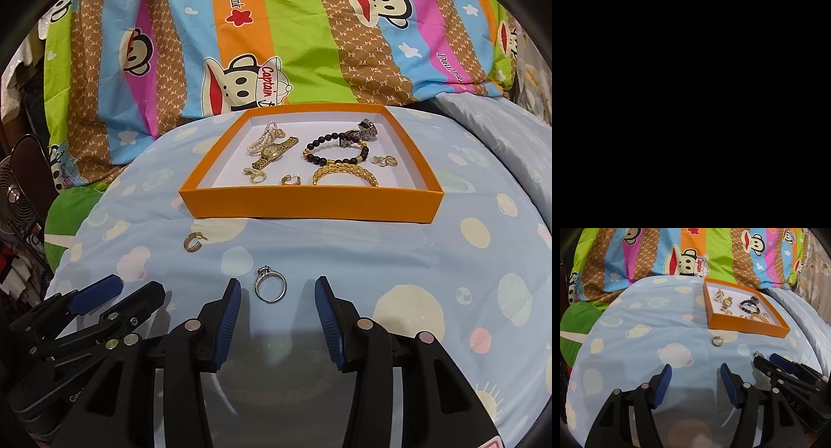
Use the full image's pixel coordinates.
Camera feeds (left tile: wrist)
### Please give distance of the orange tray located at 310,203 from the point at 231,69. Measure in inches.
The segment joining the orange tray located at 310,203 and the point at 231,69 has a length of 17.4 in.

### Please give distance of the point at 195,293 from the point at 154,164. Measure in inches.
The segment joining the point at 195,293 and the point at 154,164 has a length of 10.4 in.

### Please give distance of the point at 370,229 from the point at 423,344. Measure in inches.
The segment joining the point at 370,229 and the point at 423,344 has a length of 3.9 in.

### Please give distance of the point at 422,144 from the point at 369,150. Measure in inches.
The segment joining the point at 422,144 and the point at 369,150 has a length of 3.6 in.

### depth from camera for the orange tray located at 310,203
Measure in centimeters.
Measured from the camera, the orange tray located at 310,203 is 15.0 cm away.

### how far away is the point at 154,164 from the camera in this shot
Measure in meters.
Relative to the camera, the point at 154,164 sits at a depth of 0.298 m.

